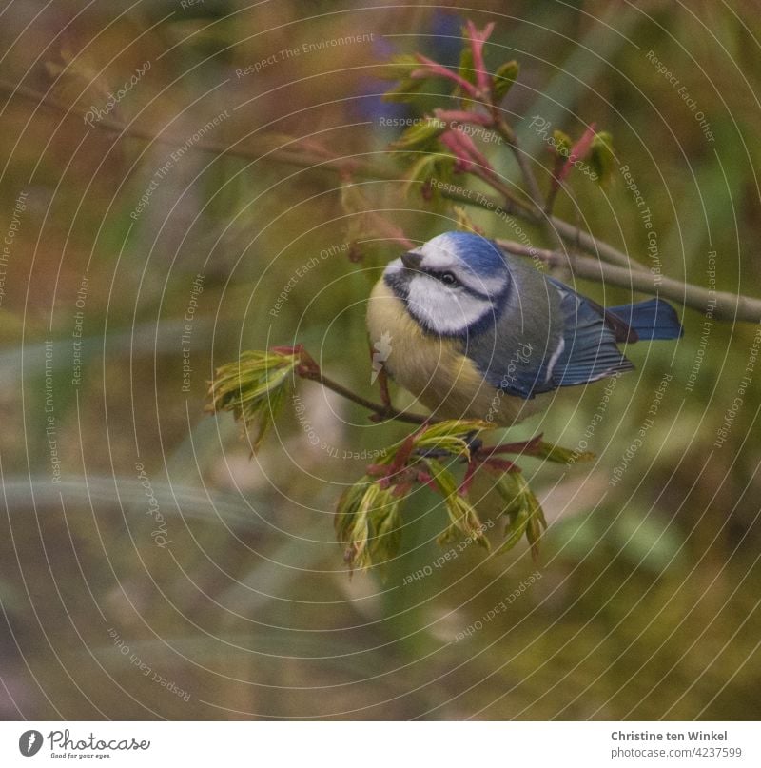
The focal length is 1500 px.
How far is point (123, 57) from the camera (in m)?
0.469
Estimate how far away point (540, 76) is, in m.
0.477
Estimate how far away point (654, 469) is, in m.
0.485
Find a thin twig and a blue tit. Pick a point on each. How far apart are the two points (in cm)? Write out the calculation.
Thin twig: at (364, 402), depth ≈ 42.3 cm
Blue tit: at (496, 329), depth ≈ 42.5 cm
Gap in the image plane ≈ 4.2 cm
Depth gap = 42.5 − 42.3 = 0.2 cm
Total distance = √(gap in the image plane² + depth gap²) = √(4.2² + 0.2²) = 4.2 cm
